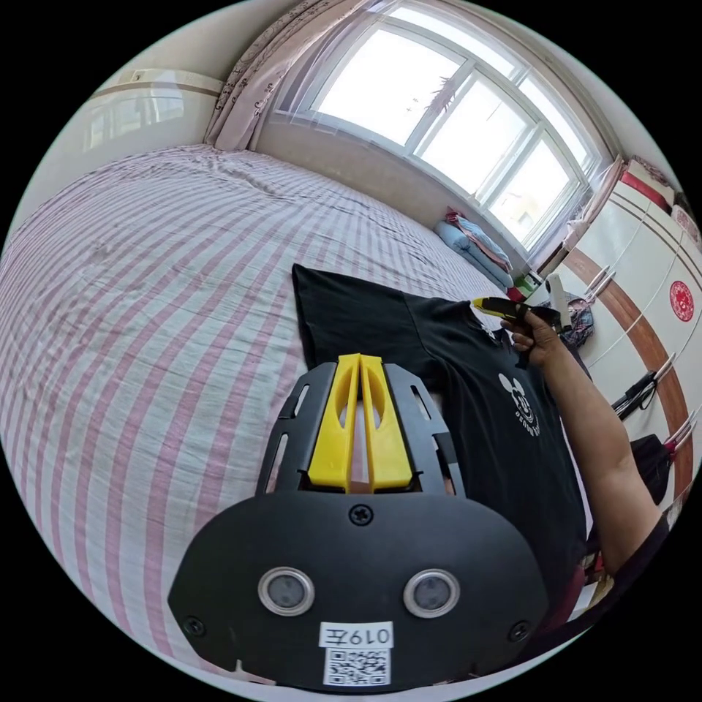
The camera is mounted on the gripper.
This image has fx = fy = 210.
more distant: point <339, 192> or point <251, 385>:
point <339, 192>
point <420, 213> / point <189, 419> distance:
182.5 cm
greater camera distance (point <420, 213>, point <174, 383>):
point <420, 213>
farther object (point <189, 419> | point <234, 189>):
point <234, 189>
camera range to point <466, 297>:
61.2 cm
